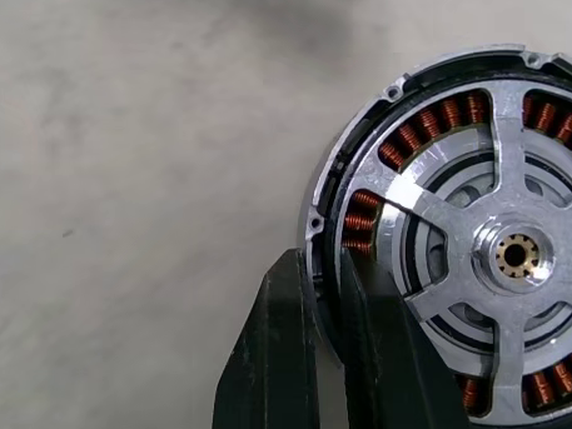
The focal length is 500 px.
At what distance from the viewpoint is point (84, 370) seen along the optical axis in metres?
0.116

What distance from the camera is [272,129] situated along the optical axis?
0.438 feet

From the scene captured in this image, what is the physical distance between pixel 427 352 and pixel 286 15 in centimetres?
10.2

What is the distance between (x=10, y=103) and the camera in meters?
0.122

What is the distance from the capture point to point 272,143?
0.133 metres

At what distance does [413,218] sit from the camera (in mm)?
100

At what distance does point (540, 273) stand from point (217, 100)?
0.087 meters

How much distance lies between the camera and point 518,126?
0.322ft

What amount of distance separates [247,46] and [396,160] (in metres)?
0.059

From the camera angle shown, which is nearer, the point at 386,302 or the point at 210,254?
the point at 386,302

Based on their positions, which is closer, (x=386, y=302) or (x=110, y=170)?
(x=386, y=302)

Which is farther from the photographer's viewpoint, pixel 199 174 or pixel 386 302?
pixel 199 174

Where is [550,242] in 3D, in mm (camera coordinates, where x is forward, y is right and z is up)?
(96, 51, -5)

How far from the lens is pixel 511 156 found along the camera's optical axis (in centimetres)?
9.8

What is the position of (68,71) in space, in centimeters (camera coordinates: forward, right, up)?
(12.6, -5.7, 3.8)

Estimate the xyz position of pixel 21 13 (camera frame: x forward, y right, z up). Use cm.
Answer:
(12.6, -7.0, 5.4)

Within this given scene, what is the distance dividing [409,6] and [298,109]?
0.050 m

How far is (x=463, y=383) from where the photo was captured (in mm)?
102

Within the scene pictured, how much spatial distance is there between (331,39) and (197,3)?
39 millimetres

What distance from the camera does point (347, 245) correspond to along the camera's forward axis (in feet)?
0.360

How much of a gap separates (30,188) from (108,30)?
0.047m
